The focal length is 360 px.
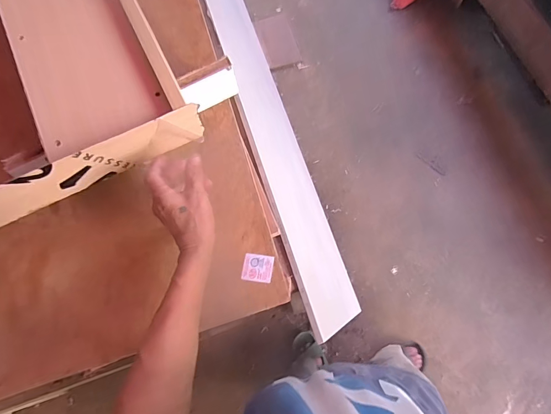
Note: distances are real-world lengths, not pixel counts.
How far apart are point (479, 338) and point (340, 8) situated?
1.57m

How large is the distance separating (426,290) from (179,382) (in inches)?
45.76

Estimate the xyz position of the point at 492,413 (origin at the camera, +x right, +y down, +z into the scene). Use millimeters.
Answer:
(758, 718, 1206)

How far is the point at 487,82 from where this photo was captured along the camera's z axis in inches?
62.39

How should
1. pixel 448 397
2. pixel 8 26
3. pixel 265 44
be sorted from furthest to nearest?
pixel 265 44, pixel 448 397, pixel 8 26

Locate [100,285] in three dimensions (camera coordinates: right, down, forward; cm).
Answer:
(-26.3, 11.9, 57.6)

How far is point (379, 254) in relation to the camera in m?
1.41

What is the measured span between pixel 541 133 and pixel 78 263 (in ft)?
5.48

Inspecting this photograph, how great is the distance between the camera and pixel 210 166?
0.60m

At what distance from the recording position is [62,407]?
135.2 cm

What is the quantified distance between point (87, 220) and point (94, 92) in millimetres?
198

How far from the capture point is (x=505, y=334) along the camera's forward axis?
126.0 cm

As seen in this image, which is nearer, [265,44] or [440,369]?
[440,369]

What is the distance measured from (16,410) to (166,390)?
1.32 metres

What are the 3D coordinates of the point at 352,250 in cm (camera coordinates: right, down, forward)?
(30.9, 17.2, 141.9)

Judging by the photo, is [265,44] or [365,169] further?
[265,44]

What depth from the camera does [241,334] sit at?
1.38 meters

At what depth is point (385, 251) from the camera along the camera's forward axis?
4.601ft

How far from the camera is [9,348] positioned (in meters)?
0.56

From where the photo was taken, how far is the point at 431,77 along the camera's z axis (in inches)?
63.73

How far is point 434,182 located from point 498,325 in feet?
1.91

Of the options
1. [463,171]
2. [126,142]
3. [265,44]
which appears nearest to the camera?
[126,142]

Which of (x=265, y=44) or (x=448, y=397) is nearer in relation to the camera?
(x=448, y=397)
